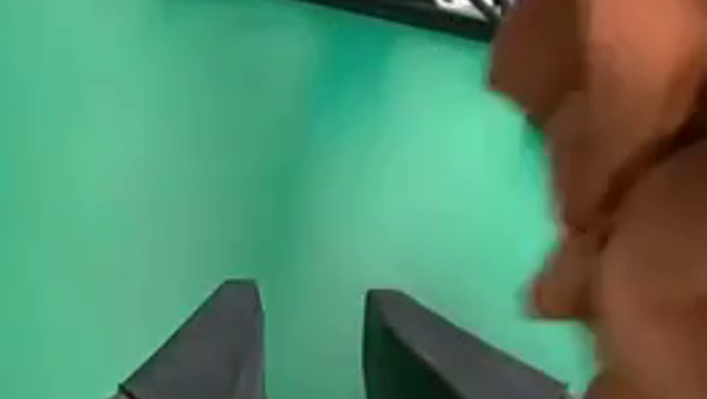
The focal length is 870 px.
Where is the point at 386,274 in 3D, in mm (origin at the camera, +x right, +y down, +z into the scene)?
(16, 39, 465)

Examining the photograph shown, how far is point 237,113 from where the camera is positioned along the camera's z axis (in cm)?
52.7

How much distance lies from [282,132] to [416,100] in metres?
0.116

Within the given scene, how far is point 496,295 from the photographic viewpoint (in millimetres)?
481

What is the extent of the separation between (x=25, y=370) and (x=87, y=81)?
209mm

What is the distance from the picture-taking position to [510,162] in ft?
1.916

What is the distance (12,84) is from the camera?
1.576ft

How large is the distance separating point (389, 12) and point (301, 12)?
0.072 meters

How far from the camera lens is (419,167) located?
546 mm

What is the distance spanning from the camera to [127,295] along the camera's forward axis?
1.304 ft

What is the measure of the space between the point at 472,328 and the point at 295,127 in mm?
166

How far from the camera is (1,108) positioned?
46.3cm

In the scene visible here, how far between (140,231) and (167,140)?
0.075 meters

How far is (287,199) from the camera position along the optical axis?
0.484m

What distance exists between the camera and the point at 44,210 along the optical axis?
16.51 inches

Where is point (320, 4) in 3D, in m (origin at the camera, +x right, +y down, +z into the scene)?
(-0.027, -0.148, 0.659)

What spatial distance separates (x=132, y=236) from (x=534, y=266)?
22.8 cm

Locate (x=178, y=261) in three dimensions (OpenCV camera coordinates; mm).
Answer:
(-87, 31, 425)
